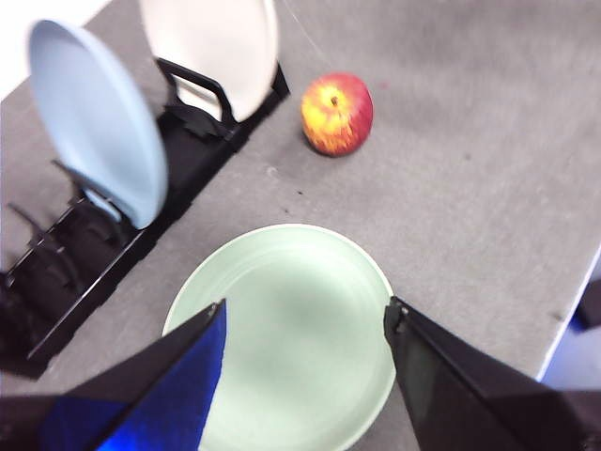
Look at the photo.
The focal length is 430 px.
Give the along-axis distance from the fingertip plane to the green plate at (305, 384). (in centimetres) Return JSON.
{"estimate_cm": 15.7}
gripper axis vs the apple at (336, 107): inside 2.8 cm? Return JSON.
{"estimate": false}
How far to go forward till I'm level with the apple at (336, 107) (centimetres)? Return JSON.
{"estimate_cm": 29.0}
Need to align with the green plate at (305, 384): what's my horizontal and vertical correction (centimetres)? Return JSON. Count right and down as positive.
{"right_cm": -0.1, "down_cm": 16.4}
